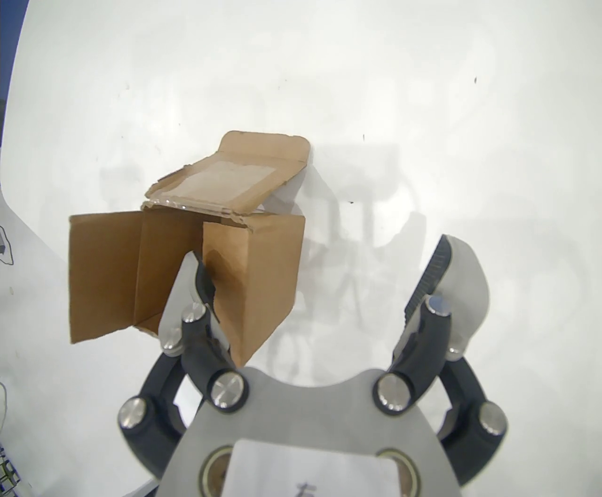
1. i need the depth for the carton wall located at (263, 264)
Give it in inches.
5.0 in
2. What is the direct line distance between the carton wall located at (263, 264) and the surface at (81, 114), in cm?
30.6 cm
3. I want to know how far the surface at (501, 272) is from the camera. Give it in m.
0.148 m
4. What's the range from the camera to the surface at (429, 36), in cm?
14.0 cm
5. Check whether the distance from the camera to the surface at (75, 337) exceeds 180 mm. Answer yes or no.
No
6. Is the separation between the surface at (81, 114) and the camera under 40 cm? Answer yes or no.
Yes
